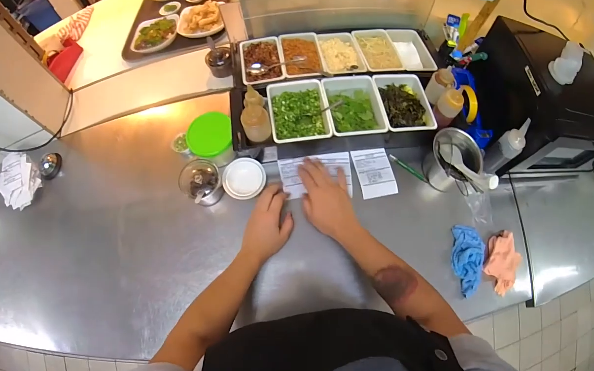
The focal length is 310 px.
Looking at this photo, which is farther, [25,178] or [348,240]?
[25,178]

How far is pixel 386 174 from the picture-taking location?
0.632m

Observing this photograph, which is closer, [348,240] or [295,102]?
[348,240]

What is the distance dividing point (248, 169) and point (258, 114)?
135 millimetres

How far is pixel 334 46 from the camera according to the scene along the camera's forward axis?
0.662m

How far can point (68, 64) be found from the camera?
78.7 centimetres

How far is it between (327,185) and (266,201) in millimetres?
116

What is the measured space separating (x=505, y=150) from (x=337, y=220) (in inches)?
15.34

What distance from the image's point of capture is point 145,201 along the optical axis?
2.053 ft

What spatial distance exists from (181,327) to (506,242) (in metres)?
0.648

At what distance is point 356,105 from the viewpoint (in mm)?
633

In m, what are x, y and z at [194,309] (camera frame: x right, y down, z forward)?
(-0.140, 0.169, 0.378)

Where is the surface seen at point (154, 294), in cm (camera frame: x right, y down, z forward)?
(-29.1, 22.0, 54.9)

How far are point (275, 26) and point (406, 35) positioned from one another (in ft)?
1.075

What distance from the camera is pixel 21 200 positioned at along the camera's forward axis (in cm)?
58.6

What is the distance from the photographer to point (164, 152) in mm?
665

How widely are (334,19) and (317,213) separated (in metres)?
0.457

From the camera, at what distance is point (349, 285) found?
578 millimetres

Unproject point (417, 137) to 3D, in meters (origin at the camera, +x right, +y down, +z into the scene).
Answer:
(0.276, -0.114, 0.658)

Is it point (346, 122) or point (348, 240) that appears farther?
point (346, 122)

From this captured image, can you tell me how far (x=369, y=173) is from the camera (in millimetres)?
630
